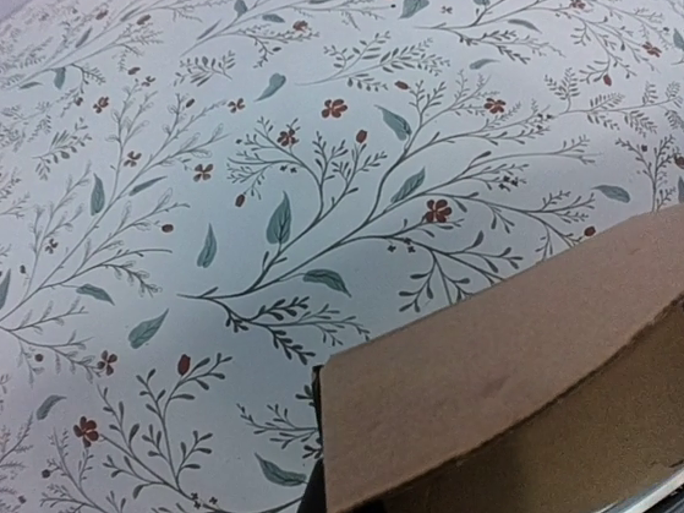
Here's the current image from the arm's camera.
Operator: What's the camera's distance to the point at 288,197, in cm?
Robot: Estimated at 23.9 centimeters.
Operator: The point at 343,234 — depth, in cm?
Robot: The camera is 22.8 centimeters from the point at 343,234.
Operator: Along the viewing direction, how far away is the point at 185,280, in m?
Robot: About 0.229 meters.
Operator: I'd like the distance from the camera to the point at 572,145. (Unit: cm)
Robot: It's 23.2 centimeters away.
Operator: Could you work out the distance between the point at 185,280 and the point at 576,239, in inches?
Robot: 8.9 inches or so.
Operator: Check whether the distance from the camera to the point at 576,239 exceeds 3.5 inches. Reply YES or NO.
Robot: YES
